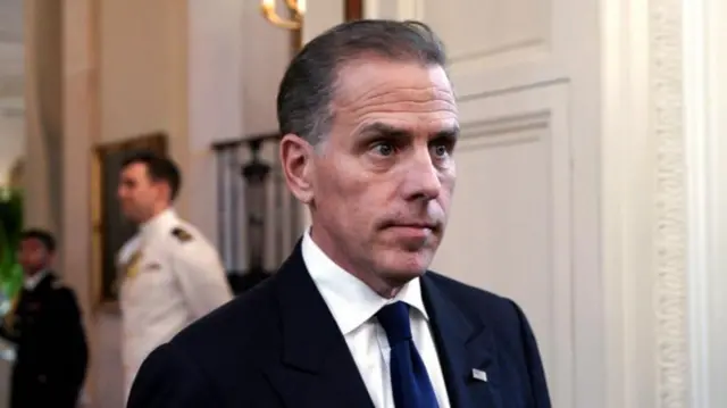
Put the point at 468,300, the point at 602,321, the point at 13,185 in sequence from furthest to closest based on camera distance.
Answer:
1. the point at 13,185
2. the point at 602,321
3. the point at 468,300

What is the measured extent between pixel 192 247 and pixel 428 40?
2.71 meters

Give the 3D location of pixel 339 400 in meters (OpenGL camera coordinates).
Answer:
(-0.03, -0.23, -1.26)

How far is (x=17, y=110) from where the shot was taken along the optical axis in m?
12.5

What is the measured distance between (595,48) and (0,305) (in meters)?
6.27

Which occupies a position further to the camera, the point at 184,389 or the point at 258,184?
the point at 258,184

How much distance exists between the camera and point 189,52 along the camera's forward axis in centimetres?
595

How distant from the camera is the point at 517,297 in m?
2.28

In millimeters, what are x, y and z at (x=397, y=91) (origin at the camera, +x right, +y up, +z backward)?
(38, 127, -1237)

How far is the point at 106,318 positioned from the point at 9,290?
95.8 inches

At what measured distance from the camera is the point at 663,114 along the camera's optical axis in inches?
83.3

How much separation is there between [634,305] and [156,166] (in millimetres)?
2389

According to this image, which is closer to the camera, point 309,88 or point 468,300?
point 309,88

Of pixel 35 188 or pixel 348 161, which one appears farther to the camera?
pixel 35 188

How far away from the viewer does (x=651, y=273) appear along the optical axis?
210 centimetres

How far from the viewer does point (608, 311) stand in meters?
2.06

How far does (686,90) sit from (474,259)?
58cm

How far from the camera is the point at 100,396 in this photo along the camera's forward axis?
6.51 meters

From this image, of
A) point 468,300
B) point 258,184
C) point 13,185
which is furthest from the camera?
point 13,185

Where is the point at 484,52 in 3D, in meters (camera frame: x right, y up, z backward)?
(0.26, 0.33, -2.35)

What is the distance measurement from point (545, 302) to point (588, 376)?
0.18 m

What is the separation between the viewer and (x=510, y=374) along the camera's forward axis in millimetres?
1460

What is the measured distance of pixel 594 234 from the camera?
2.08m
